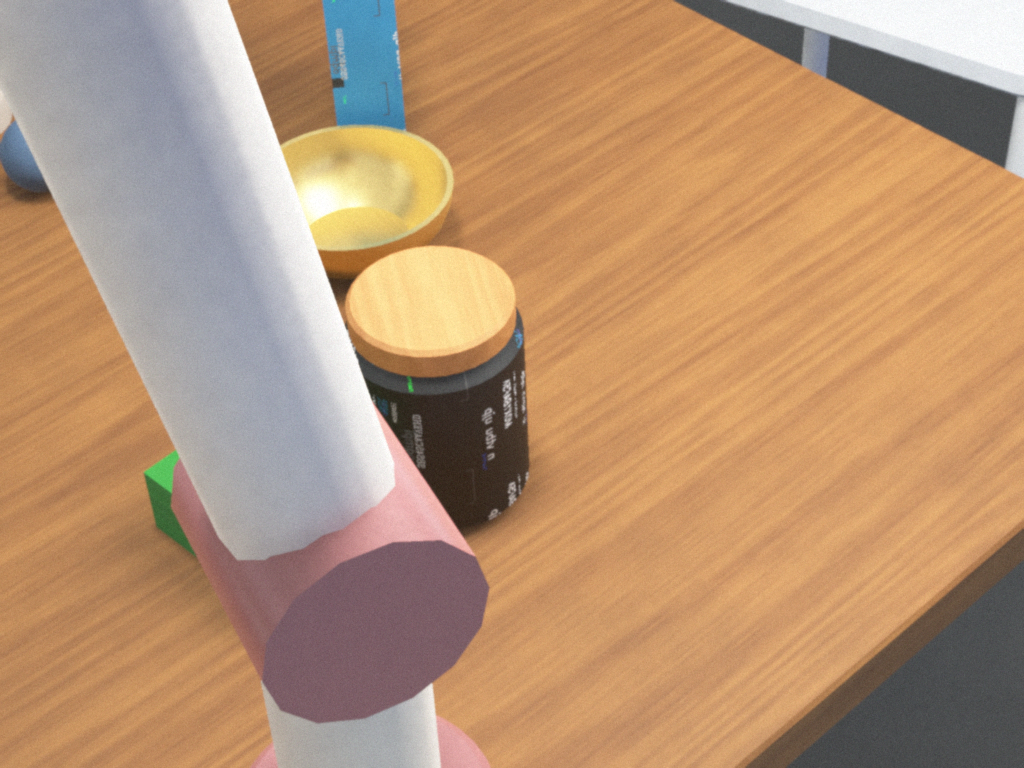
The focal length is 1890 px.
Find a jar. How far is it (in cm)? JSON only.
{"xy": [447, 372], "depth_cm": 77.3}
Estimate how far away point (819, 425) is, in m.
0.880
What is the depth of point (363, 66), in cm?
98.6
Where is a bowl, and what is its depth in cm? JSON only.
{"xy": [368, 193], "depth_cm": 100.9}
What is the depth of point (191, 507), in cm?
59.4
